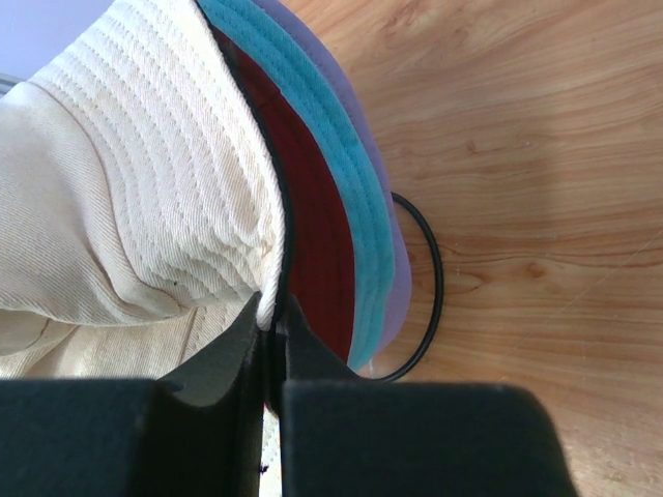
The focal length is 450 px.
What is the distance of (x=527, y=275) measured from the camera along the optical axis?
0.24 metres

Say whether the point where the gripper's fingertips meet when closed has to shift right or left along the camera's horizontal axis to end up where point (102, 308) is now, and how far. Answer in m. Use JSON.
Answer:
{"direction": "left", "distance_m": 0.077}

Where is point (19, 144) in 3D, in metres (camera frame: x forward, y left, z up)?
(0.172, 0.129, 0.043)

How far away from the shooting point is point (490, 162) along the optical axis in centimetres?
26.5

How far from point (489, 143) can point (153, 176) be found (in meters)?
0.19

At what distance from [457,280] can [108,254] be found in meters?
0.20

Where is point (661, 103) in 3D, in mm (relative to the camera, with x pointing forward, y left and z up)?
(204, -142, 63)

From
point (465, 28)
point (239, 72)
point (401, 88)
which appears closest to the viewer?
point (239, 72)

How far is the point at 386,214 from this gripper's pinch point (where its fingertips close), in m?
0.06

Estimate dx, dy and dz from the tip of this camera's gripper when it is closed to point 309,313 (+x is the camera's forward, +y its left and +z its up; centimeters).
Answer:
(0.2, -1.1, -0.3)

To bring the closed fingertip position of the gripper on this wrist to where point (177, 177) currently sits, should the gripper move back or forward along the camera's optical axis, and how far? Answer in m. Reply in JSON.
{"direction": "forward", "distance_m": 0.021}

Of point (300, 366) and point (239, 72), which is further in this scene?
point (239, 72)

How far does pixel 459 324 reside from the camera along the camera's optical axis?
0.888 feet

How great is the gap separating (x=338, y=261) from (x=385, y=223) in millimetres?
26

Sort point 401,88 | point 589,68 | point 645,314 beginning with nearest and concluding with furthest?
point 645,314
point 589,68
point 401,88

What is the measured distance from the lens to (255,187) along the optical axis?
0.16 metres

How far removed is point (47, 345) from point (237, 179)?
0.12m

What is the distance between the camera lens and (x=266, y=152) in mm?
136

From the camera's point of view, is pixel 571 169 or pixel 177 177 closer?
pixel 177 177

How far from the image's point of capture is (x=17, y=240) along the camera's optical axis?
16.2cm

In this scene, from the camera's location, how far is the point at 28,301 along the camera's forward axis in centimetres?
16.5

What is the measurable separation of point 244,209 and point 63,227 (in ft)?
0.25

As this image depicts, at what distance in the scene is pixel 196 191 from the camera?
16.7 cm

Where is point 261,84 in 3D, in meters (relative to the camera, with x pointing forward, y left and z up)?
(0.152, 0.025, 0.057)

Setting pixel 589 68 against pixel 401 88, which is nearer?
pixel 589 68

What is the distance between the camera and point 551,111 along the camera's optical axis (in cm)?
24.0
